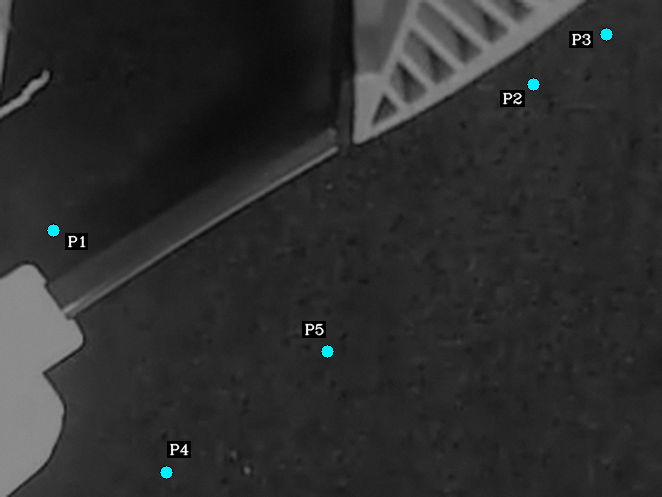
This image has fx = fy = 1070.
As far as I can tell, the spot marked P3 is 14.5 cm from the camera.
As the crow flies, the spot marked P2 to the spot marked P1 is 6.5 cm.
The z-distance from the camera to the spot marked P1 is 13.6 cm.
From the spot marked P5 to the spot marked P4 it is 2.6 cm.
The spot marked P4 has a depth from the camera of 14.0 cm.
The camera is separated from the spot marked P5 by 14.2 cm.
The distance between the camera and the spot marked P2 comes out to 14.4 cm.
